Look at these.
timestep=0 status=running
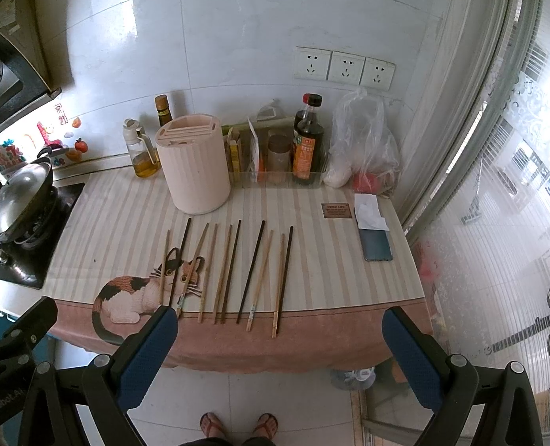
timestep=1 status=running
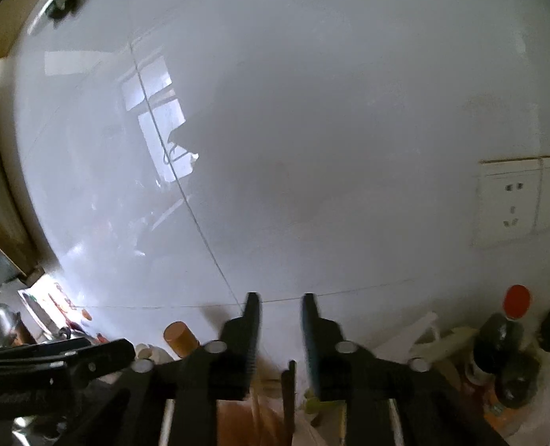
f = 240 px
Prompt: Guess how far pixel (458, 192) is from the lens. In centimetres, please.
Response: Pixel (458, 192) sits about 16.9 centimetres away.

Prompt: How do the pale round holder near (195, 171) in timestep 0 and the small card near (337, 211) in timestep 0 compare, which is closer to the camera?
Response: Looks like the pale round holder.

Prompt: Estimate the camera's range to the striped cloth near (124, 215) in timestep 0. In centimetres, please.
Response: Depth: 58.5 centimetres.

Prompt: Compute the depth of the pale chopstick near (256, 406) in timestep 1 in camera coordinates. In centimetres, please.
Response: The pale chopstick near (256, 406) in timestep 1 sits about 18.4 centimetres away.

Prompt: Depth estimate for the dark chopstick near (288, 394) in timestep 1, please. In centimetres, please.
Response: 14.0 centimetres, roughly.

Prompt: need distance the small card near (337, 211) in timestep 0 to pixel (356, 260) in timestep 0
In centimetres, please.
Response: It comes to 14.6 centimetres.

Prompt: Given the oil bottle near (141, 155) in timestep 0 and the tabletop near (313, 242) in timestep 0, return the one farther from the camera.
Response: The oil bottle is more distant.

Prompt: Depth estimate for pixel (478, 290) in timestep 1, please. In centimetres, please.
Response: Estimated at 19.9 centimetres.

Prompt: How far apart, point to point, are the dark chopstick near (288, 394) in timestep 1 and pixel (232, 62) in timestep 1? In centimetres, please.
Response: The distance is about 26.0 centimetres.

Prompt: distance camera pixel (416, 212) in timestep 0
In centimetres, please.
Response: 67.4 centimetres.

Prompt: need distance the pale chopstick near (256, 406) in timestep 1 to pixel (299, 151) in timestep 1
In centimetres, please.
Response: Straight line: 23.5 centimetres.

